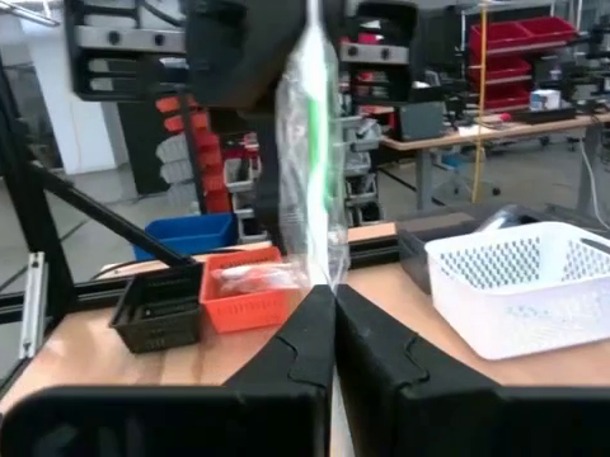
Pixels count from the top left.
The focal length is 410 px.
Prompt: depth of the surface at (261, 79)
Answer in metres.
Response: 0.168

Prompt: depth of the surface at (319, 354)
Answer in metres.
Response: 0.067

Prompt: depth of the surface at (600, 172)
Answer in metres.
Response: 2.713

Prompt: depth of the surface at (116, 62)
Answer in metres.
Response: 0.193

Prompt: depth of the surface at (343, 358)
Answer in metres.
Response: 0.086

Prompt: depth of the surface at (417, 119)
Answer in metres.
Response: 2.154

